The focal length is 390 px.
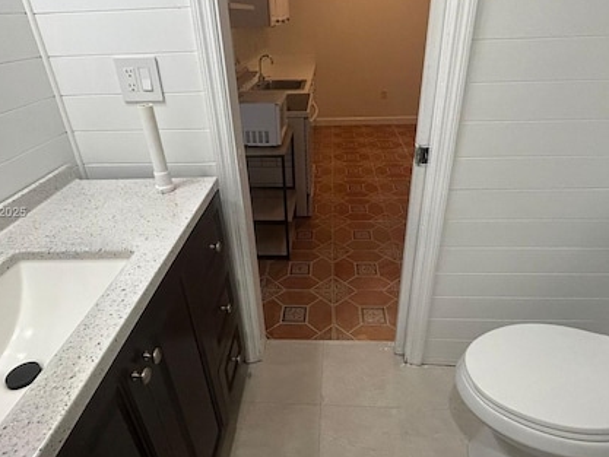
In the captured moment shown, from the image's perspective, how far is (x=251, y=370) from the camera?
1.70 metres

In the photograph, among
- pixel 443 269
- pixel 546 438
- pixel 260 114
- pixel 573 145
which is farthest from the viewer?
pixel 260 114

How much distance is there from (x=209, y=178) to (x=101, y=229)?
1.22 feet

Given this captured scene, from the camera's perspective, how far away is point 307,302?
6.71 feet

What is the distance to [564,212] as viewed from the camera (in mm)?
1280

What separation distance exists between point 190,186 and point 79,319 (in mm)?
476

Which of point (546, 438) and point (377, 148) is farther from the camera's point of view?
point (377, 148)

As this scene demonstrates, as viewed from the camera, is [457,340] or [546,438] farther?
[457,340]

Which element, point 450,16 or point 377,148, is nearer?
point 450,16

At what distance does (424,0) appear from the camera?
13.4ft

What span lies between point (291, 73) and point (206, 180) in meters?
2.59

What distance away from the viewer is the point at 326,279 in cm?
220

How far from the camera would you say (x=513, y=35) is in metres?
1.03

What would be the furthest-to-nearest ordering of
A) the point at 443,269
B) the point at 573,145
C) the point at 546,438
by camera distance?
the point at 443,269
the point at 573,145
the point at 546,438

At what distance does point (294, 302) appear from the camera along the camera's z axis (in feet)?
6.72

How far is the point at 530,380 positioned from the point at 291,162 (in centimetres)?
178

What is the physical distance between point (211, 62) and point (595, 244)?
137 centimetres

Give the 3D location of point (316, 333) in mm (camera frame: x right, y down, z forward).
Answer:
(55, 488, 1862)

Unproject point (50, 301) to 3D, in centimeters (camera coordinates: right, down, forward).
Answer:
(-59, 17, 92)

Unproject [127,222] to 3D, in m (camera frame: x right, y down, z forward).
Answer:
(-0.45, -0.02, 1.01)

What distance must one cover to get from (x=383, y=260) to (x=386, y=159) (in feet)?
5.44

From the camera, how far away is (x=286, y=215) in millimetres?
2202

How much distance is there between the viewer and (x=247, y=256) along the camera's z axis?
1461 mm
